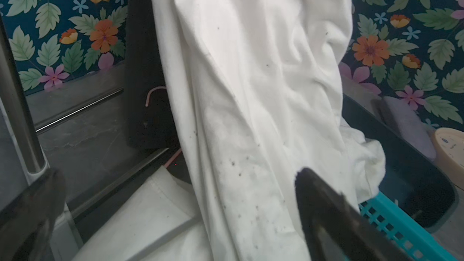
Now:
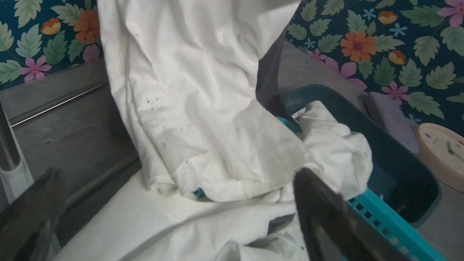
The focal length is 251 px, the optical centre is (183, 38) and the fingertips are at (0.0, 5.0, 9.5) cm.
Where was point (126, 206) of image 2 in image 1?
[142, 206]
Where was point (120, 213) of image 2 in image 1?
[137, 213]
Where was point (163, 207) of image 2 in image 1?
[178, 207]
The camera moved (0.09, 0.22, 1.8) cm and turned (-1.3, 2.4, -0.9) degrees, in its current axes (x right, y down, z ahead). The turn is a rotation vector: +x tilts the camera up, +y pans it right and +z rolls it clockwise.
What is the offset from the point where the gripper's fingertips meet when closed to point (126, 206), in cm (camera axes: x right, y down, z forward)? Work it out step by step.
In image 1: (142, 206)
Lens distortion: small
Corrected for the turn = (142, 206) rotated by (1.3, -2.4, 0.9) degrees = (129, 198)
Disparity in y = 198 − 206 = -8 px, too small to triangulate
Depth by eye ≈ 25.9 cm
Right of the camera ≈ -5.9 cm
Down from the camera ≈ 16.3 cm
From the fingertips = (right, down, depth) − fingertips = (-5.9, 16.3, 25.9) − (0.0, 5.0, 9.5) = (-5.9, 11.3, 16.4) cm
Between the fingers? no
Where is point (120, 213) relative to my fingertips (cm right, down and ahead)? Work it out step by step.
In image 1: (137, 213)
Lens distortion: small
Corrected for the turn = (137, 213) rotated by (1.3, -2.4, 0.9) degrees = (124, 205)
Disparity in y = 205 − 213 = -8 px, too small to triangulate
Depth by eye ≈ 25.4 cm
Right of the camera ≈ -6.4 cm
Down from the camera ≈ 16.6 cm
From the fingertips = (right, down, depth) − fingertips = (-6.4, 16.6, 25.4) − (0.0, 5.0, 9.5) = (-6.4, 11.6, 15.9) cm
Between the fingers? no
